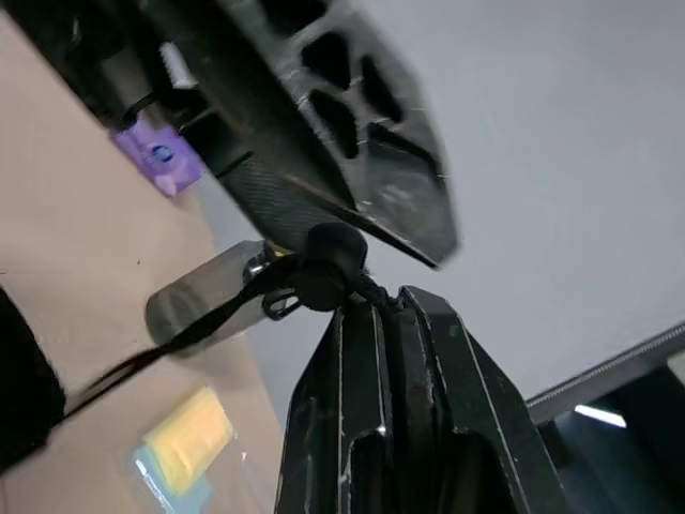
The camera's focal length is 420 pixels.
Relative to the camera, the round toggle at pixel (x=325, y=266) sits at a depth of 7.8 cm.
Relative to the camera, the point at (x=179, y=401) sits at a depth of 39.0 cm.
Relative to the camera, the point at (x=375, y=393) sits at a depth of 6.3 cm.
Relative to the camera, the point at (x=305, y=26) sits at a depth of 6.5 cm.
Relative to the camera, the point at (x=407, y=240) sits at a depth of 8.1 cm.
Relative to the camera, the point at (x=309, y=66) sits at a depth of 6.8 cm.
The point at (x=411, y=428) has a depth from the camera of 6.3 cm.
